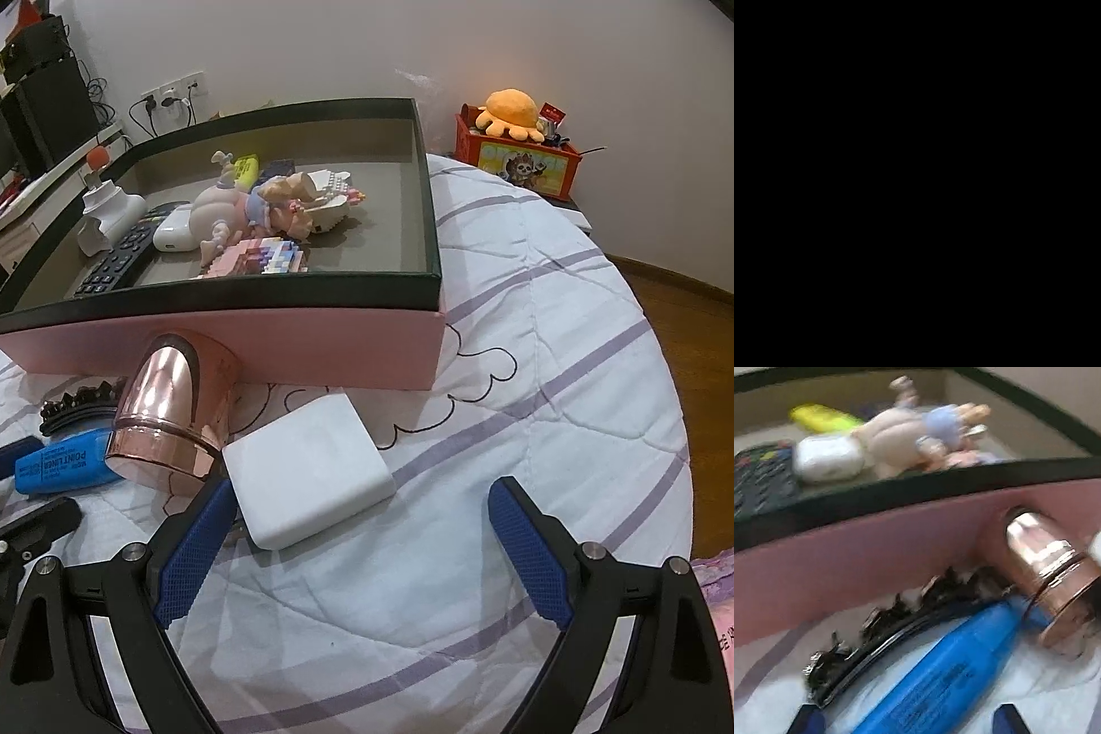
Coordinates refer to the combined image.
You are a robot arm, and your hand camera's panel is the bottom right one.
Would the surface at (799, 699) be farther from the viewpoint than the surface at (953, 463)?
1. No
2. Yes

1

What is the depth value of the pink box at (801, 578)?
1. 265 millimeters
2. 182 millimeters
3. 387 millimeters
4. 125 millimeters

4

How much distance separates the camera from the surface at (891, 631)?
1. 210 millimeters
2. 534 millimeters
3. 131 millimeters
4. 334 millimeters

3

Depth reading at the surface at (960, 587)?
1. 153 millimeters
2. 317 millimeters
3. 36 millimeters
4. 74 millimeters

1

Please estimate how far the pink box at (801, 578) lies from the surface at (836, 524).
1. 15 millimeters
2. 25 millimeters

2

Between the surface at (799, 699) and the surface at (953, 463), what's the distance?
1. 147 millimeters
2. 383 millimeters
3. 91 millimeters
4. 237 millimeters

1

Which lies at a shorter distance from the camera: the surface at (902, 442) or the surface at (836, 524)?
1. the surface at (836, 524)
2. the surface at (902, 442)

1

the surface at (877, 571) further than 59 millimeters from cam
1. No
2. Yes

2

